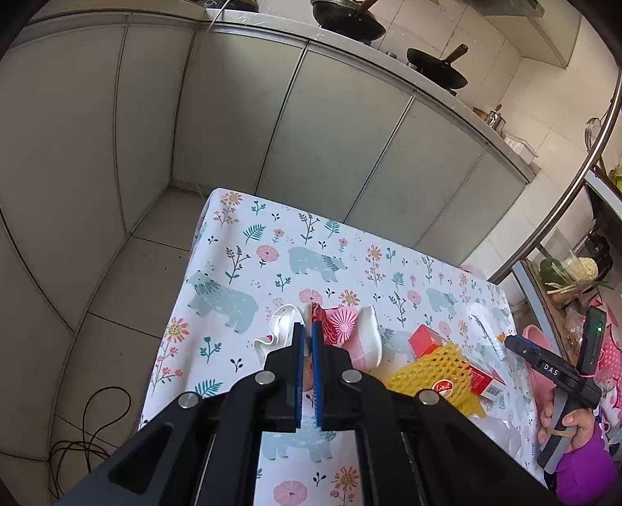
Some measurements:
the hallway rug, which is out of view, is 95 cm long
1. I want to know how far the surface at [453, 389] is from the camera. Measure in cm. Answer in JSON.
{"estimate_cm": 15.5}
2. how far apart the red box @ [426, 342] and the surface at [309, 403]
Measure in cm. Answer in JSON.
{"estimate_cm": 11.8}
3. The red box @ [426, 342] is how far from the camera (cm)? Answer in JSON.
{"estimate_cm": 19.8}
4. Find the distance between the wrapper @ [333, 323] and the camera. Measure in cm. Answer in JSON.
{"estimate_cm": 15.8}
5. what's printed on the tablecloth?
bears, flowers and leafy sprigs
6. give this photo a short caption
gripper over a kitchen table
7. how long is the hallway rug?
95 cm
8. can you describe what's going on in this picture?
a wide-angle view of a kitchen shows a table with a printed cloth, holding a few packages and some folded fabric. dark gripper parts reach in from the bottom, and a hand at the right holds a black and grey handheld device. behind the table are pale cabinets with black pans on the counter above, and a shelf with food and other items is off to the right.
